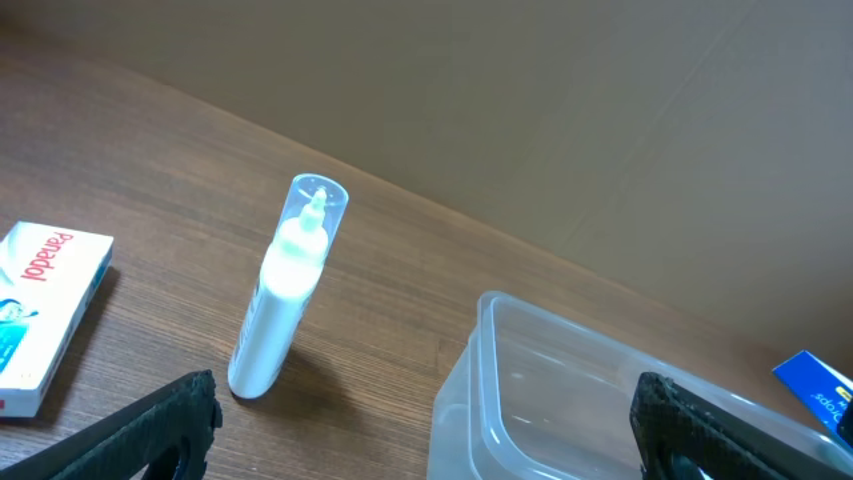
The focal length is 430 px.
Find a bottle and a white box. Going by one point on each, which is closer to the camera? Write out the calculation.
Bottle: pixel (315, 206), depth ≈ 22.1 cm
White box: pixel (55, 259), depth ≈ 24.8 cm
Comparison: 22.1 < 24.8
Closer: bottle
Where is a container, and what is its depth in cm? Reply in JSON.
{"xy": [535, 398], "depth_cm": 31.5}
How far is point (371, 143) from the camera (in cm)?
58.0
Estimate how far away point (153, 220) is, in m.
0.348
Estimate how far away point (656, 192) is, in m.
0.596
